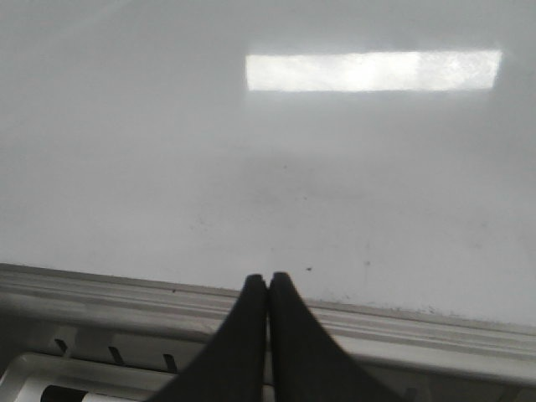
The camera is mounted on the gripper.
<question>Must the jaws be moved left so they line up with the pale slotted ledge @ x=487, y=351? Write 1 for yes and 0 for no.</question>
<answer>0</answer>
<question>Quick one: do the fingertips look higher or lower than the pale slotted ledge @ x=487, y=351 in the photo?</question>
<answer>Higher.</answer>
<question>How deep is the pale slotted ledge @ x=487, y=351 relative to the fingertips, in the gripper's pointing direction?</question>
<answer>3.0 centimetres.</answer>
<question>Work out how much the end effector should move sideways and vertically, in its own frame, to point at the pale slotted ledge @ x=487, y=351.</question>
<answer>Right: 8.4 centimetres; down: 4.4 centimetres.</answer>
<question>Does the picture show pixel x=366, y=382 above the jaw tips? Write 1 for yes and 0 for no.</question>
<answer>0.</answer>
